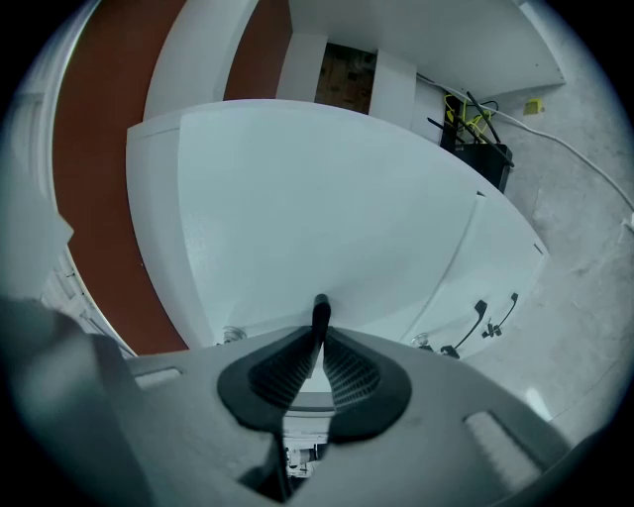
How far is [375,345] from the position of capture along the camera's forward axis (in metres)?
0.071

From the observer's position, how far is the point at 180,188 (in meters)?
0.069

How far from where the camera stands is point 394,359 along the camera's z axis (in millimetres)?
57

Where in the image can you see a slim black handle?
(321, 310)
